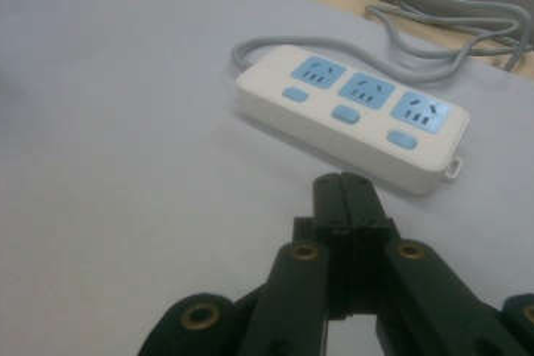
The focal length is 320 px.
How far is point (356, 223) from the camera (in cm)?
8.0
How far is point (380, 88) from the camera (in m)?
0.242
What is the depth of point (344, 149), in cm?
22.4
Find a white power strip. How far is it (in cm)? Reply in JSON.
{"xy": [386, 128], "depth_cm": 21.7}
